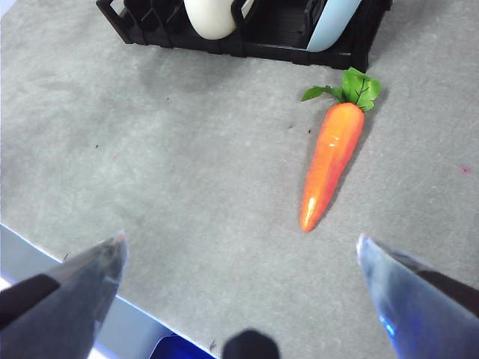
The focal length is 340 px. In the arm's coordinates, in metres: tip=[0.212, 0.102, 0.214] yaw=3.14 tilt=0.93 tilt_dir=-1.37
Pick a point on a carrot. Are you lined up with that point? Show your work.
Carrot: at (333, 160)
Where the gripper would land if it went straight down: (300, 319)
Offset right in the picture: about 0.047 m
Offset up in the picture: about 0.144 m
Picture right, in the arm's axes = (cos(yaw), sin(yaw)) = (cos(3.14), sin(3.14)) = (-1.000, 0.002)
Picture up, in the arm's axes = (-sin(yaw), cos(yaw)) = (-0.002, -1.000)
Move = offset right * picture right + offset up * picture up = 0.047 * (-1.000, 0.002) + 0.144 * (-0.002, -1.000) = (-0.047, -0.144) m
Goal = tip + move = (0.212, 0.102) + (-0.047, -0.144) = (0.165, -0.042) m
Distance to move = sqrt((-0.047)^2 + (-0.144)^2) = 0.151 m
Lined up (within 0.02 m)? 0.151 >= 0.02, so no
